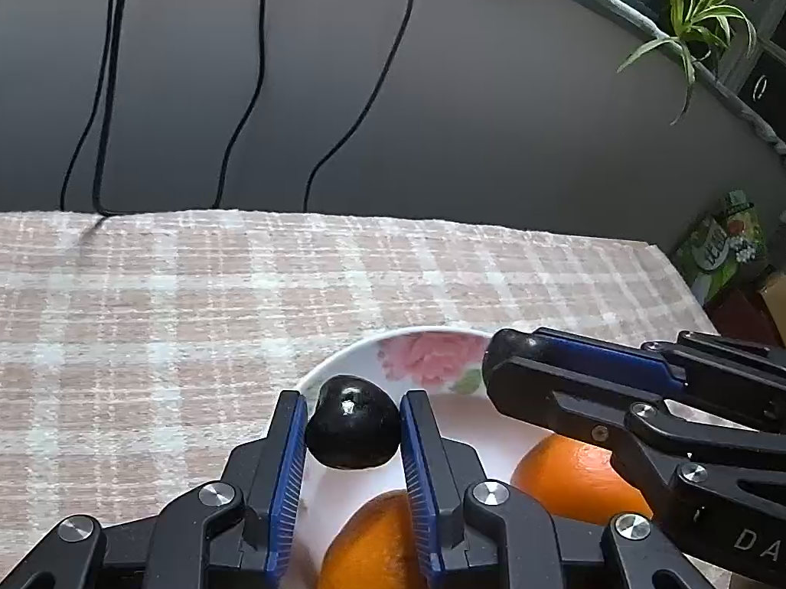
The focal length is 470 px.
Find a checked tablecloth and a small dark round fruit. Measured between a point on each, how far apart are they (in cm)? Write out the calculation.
Checked tablecloth: pixel (57, 312), depth ≈ 17.2 cm
Small dark round fruit: pixel (352, 427), depth ≈ 10.9 cm
Offset across the image ≈ 12.8 cm
Depth offset = 17.2 − 10.9 = 6.3 cm
Total distance = √(offset across the image² + depth offset²) = √(12.8² + 6.3²) = 14.3 cm
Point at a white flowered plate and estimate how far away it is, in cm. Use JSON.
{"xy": [363, 344], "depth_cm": 17.2}
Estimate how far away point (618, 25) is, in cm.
34.9
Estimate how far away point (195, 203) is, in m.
0.388
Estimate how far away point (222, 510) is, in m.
0.073
